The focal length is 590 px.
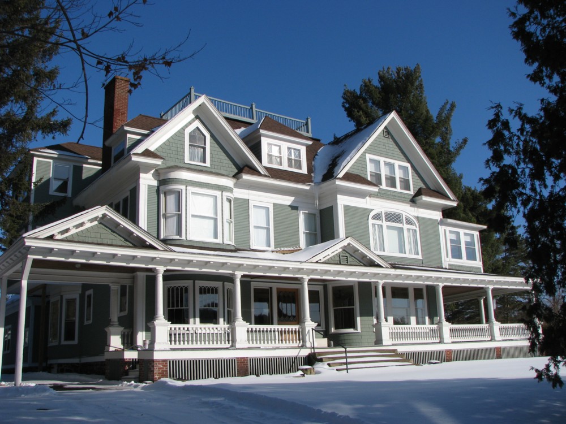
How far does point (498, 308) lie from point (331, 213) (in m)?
25.1

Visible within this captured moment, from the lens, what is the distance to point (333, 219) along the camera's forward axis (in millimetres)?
23391

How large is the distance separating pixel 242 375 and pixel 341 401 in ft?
24.4

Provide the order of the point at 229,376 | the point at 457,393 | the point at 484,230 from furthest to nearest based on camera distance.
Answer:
the point at 484,230, the point at 229,376, the point at 457,393

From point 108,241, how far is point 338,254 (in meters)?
8.01

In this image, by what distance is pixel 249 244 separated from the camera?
21797mm

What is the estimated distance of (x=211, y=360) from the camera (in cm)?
1681

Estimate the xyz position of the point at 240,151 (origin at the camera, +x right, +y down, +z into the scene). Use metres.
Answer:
(-1.61, -2.27, 22.11)

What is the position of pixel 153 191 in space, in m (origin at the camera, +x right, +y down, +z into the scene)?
(-4.47, -0.71, 20.17)

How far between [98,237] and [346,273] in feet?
28.2

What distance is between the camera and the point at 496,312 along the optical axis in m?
43.3

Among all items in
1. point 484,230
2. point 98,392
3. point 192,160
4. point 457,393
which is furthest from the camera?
point 484,230

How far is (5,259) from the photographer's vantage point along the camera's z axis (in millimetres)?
16281

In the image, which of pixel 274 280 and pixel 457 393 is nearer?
pixel 457 393

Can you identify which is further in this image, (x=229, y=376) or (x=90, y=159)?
(x=90, y=159)

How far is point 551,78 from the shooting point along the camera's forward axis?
381 inches

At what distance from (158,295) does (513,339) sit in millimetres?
15531

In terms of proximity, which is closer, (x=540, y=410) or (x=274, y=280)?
(x=540, y=410)

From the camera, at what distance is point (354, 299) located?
22141mm

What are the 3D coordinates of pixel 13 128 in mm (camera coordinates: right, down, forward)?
(-9679, -2996, 21047)

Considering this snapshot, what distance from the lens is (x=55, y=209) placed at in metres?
23.9

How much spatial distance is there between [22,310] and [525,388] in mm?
11864

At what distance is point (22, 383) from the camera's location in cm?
1555
